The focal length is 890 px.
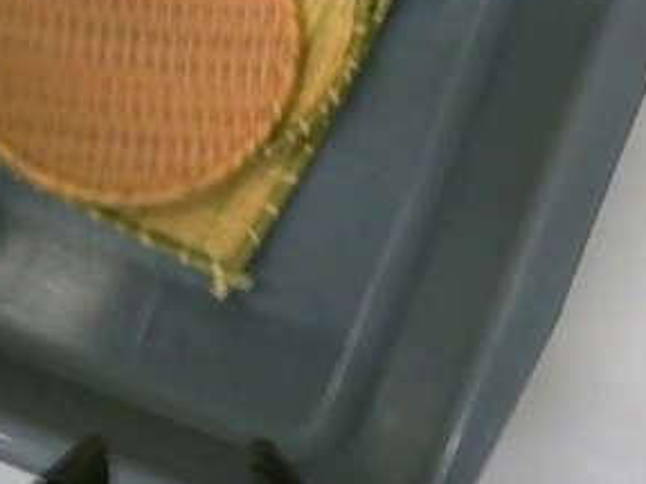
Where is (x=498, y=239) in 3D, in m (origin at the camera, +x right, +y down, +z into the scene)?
(0.072, 0.000, 0.383)

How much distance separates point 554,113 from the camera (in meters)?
0.38

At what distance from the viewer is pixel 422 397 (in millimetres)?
392

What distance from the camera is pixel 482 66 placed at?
0.50 metres

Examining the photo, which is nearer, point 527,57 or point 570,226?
point 570,226

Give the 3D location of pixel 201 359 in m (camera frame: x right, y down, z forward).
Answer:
(-0.066, 0.063, 0.471)

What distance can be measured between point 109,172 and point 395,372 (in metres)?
0.17

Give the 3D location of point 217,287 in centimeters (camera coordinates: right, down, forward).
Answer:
(-5.4, 2.3, 44.7)

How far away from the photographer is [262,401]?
474mm

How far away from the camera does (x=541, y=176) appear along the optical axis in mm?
369

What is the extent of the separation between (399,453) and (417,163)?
0.578 ft

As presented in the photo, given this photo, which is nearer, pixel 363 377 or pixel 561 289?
pixel 561 289

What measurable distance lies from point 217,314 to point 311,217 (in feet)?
0.24

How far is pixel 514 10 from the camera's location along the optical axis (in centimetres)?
50.0

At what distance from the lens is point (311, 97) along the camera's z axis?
47.1 centimetres

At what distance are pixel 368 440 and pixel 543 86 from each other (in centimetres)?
18.3

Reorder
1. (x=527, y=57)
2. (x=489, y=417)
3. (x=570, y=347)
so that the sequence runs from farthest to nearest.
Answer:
1. (x=570, y=347)
2. (x=527, y=57)
3. (x=489, y=417)

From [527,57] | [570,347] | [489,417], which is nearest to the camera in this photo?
[489,417]

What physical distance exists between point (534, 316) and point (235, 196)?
0.585 feet

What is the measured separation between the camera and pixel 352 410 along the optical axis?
0.47m

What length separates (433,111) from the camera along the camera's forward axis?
502 mm

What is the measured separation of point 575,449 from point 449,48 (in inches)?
9.15

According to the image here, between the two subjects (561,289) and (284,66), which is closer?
(561,289)
